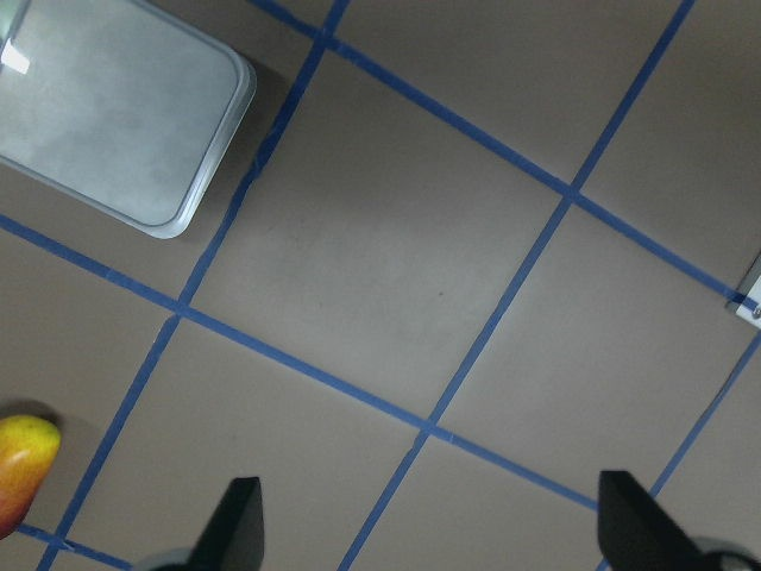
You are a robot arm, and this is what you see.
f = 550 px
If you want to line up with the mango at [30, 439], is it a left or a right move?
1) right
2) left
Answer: 2) left
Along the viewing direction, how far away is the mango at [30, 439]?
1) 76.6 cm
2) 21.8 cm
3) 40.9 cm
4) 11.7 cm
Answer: 3) 40.9 cm
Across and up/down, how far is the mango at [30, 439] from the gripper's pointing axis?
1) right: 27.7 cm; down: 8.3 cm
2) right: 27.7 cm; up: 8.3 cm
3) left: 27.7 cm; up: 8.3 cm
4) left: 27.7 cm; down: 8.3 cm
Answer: 4) left: 27.7 cm; down: 8.3 cm
